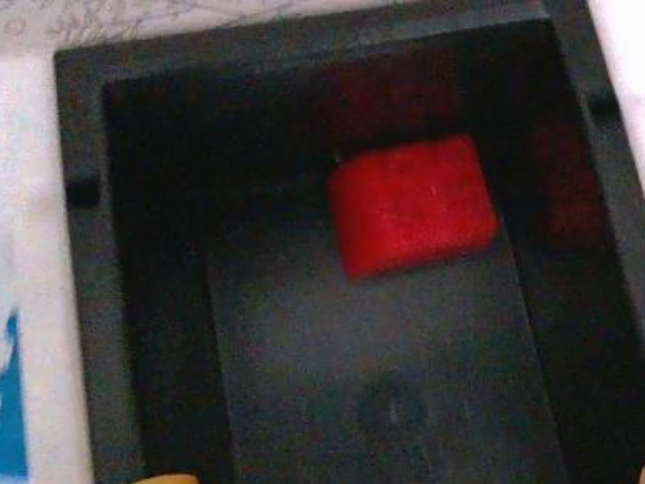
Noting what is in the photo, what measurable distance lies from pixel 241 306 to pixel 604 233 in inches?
4.52

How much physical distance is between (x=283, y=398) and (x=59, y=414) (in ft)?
0.268

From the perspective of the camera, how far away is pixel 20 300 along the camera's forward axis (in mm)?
136

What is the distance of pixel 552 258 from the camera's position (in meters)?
0.168

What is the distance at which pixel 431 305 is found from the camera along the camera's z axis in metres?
0.203

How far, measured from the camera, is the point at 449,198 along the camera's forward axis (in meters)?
0.190

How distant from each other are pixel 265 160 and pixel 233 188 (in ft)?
0.065

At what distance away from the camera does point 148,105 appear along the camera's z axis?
0.520ft

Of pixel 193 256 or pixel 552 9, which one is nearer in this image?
pixel 552 9

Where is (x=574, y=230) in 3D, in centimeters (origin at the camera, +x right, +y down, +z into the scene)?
(6.1, -0.3, 15.1)

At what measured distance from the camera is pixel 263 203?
0.706ft

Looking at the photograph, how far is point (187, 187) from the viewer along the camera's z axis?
0.669 feet

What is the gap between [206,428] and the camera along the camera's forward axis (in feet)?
0.579

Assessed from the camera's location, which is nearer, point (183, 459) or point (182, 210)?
point (183, 459)

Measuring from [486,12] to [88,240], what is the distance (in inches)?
3.88

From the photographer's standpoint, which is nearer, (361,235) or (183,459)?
(183,459)

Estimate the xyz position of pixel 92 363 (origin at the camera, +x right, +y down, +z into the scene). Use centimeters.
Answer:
(-4.4, 2.4, 13.1)

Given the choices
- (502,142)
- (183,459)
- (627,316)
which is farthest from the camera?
(502,142)

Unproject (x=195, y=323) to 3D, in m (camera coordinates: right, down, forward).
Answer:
(-0.035, 0.023, 0.186)

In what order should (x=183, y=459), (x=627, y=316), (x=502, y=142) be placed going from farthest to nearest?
(x=502, y=142)
(x=183, y=459)
(x=627, y=316)

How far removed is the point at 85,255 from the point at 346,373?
0.302 ft

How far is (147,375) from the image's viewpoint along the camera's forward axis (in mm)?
139
